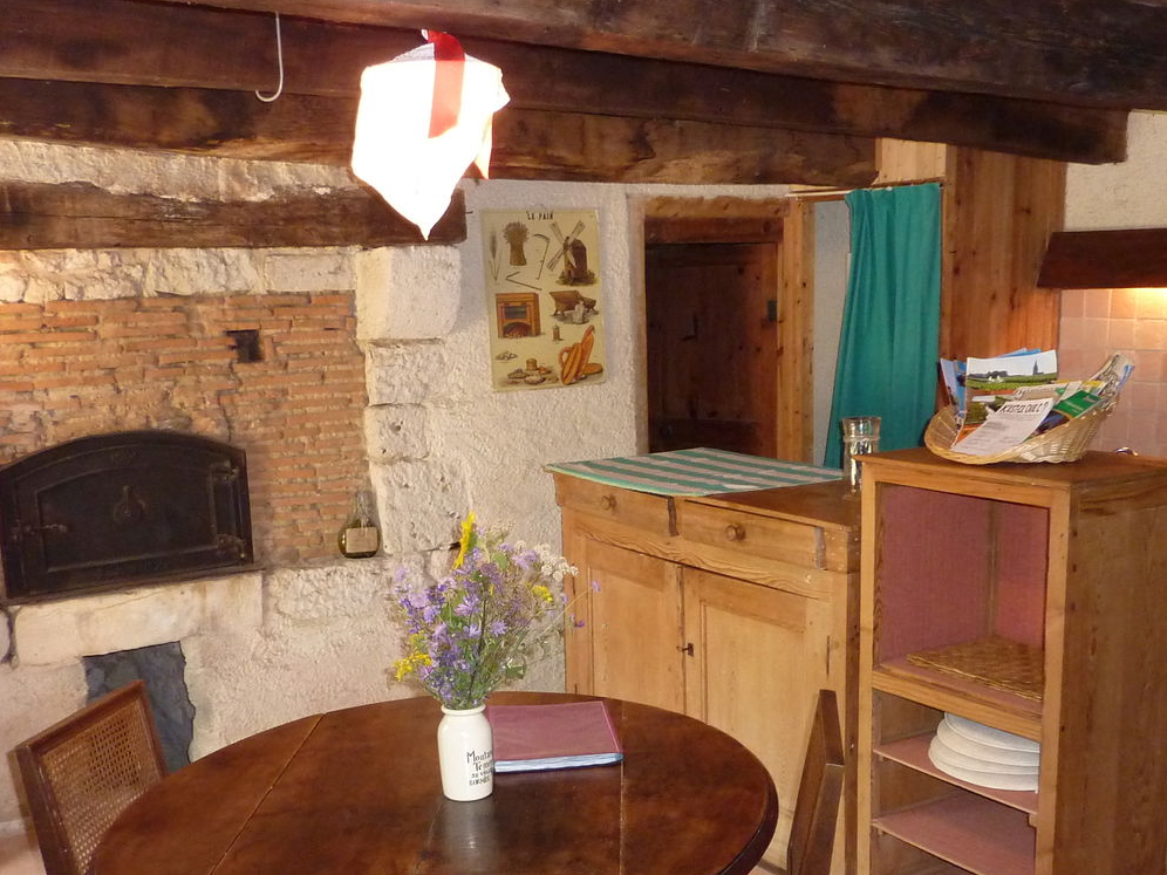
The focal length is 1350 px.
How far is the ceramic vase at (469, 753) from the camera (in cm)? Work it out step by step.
Opposite edges: (463, 708), (469, 801)
Real span ≈ 15.4 cm
Apparent span = √((469 - 463)² + (801 - 708)²) = 93 px
Distance = focal length × real span / apparent span = 1350 × 15.4 / 93 = 223.5 cm
